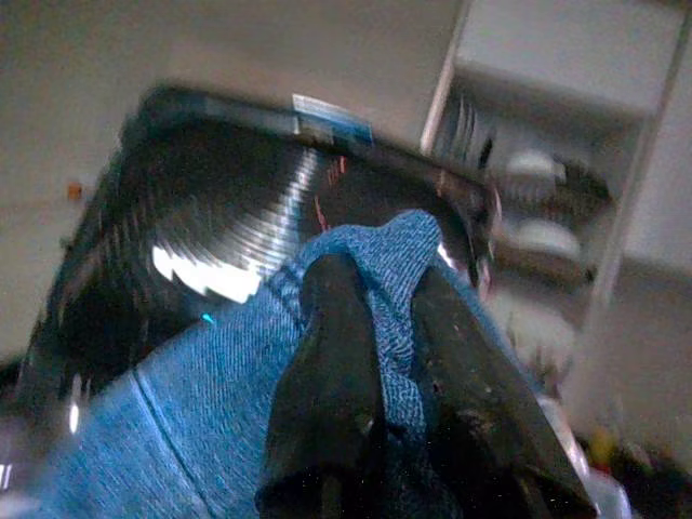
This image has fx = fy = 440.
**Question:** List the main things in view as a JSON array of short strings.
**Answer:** ["black gripper fingers", "blue denim fabric", "shiny black panel or lid", "open shelves with items", "wall"]

**Question:** Depth to the denim garment at pixel x=216, y=431, please. Measure in millimetres. Return JSON.
**Answer:** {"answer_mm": 95}

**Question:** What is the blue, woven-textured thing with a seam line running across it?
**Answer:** A piece of denim fabric

**Question:** Give me the range from the camera to the surface at x=369, y=356. Measure in millimetres. Return JSON.
**Answer:** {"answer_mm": 64}

**Question:** Which of these is closer to the viewer: the surface at x=261, y=215 or the surface at x=174, y=416? Return JSON.
**Answer:** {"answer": "surface at x=174, y=416"}

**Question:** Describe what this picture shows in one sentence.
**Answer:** A dark two-fingered gripper pinches a piece of blue fabric in front of a large, shiny black surface, with a cupboard of shelves blurred in the background.

**Question:** Estimate the camera's range to the surface at x=476, y=395. Measure in millimetres. Return JSON.
**Answer:** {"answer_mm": 60}

